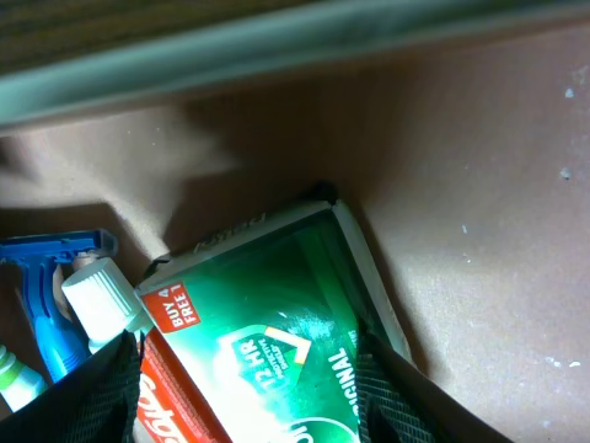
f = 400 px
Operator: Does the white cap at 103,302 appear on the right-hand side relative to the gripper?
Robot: no
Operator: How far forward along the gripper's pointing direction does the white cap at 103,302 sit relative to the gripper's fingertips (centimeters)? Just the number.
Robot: 1.9
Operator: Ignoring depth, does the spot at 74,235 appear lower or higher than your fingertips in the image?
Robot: higher
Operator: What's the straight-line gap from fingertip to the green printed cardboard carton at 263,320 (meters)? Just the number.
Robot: 0.012
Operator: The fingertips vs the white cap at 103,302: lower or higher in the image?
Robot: lower
